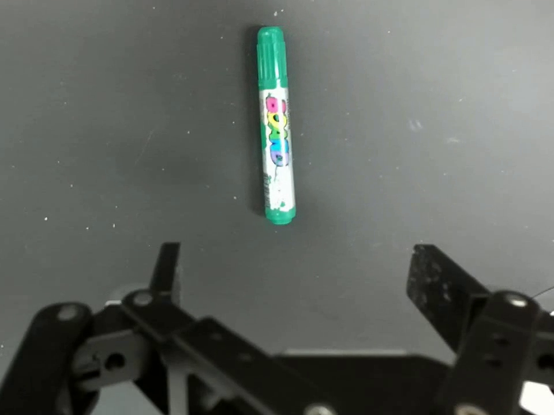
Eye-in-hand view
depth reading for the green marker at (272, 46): 23.8 cm
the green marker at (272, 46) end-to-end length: 11.8 cm
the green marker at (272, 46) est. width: 1.7 cm
